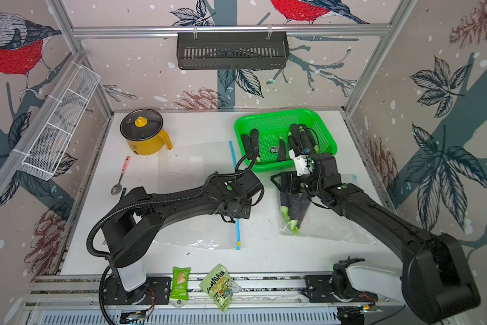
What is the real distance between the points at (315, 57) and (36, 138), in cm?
105.5
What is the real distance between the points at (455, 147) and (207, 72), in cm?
87.4
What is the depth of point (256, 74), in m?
1.136
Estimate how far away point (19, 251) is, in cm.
75.2
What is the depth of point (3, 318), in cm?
66.5
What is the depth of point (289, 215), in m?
0.856
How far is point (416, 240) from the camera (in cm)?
44.7
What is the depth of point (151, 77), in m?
1.123
